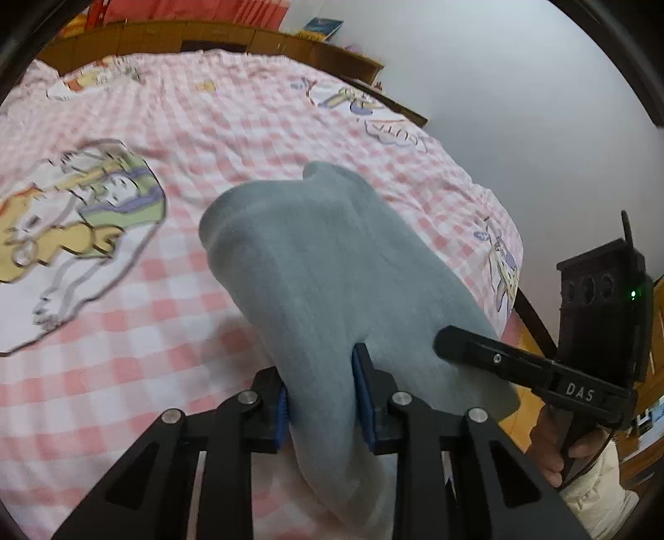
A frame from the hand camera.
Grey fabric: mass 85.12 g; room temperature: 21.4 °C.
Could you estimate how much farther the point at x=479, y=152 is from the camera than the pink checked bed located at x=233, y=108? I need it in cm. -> 94.0 cm
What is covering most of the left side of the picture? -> It is a pink and white checked bed cover with cartoon figures on it.
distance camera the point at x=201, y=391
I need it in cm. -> 12.5 cm
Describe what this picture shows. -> A black gripper holds a piece of grey fabric over a bed with a pink checked cover, while a person's hand holds a black device on the right.
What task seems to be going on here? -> Handling a grey cloth item on a bed
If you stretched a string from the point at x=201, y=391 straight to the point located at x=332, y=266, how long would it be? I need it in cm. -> 10.2 cm
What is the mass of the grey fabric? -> 85.12 g
